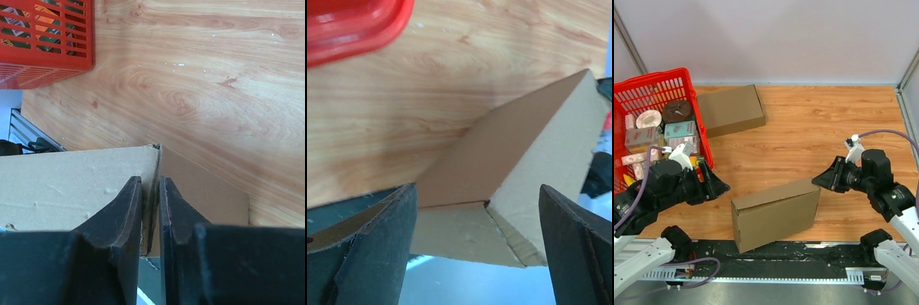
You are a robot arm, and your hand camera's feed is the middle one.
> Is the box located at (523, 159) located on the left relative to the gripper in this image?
no
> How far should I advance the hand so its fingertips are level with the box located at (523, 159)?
That'd be 51 mm.
